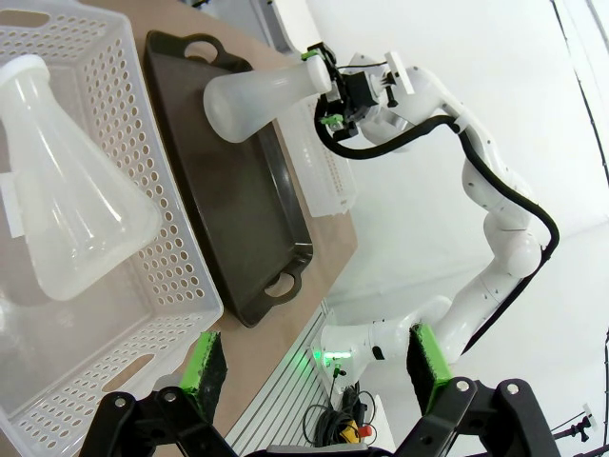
Give me the range from the camera to the surface at [205, 304]. In centimeters, please. Tell me briefly.
Answer:
About 29 centimetres from the camera.
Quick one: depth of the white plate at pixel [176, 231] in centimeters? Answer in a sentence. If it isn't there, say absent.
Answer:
absent
What distance separates the surface at [231, 306] from the camera in centimeters? Tell me briefly.
Answer:
40 centimetres, roughly.
Can you see a flask? Return a boolean.
Answer:
True
